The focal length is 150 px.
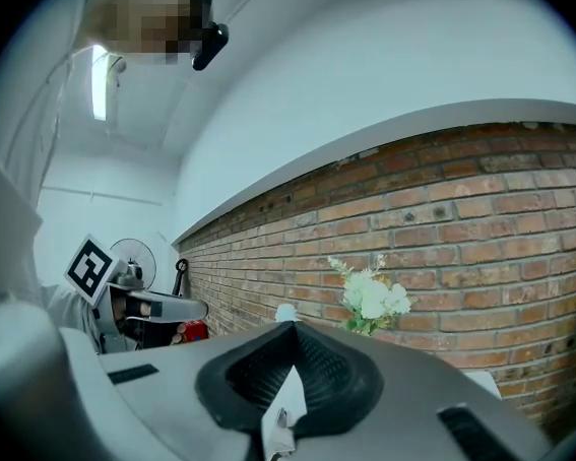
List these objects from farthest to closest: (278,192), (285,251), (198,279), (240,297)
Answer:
1. (198,279)
2. (240,297)
3. (278,192)
4. (285,251)

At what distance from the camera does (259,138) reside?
25.29 inches

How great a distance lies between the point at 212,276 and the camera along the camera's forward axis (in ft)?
3.73

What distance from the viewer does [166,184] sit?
2.24 m

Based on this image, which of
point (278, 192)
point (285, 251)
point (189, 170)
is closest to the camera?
point (285, 251)

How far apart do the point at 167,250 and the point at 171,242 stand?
0.19m

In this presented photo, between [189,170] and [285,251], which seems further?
[189,170]

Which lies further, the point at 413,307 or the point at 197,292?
the point at 197,292

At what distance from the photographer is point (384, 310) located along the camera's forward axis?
0.22 m

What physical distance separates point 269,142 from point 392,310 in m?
0.68

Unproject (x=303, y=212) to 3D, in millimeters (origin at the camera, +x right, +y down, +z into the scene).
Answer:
(60, -71, 607)

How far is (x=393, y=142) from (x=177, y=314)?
0.66 metres

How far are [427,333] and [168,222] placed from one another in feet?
9.97

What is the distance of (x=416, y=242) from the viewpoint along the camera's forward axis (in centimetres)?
33.0

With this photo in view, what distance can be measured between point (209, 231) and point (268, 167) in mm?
957

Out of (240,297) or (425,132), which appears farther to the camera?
(240,297)

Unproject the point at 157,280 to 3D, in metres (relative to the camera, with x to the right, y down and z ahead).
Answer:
(-1.953, 0.711, 1.851)

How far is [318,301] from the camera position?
1.652 feet

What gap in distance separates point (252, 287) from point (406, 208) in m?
0.76

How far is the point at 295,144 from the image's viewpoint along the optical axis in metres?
0.48

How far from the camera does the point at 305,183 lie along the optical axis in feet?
2.04

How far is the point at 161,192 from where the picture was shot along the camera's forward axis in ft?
7.15

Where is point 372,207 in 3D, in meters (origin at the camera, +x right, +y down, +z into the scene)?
(0.255, -0.073, 0.427)
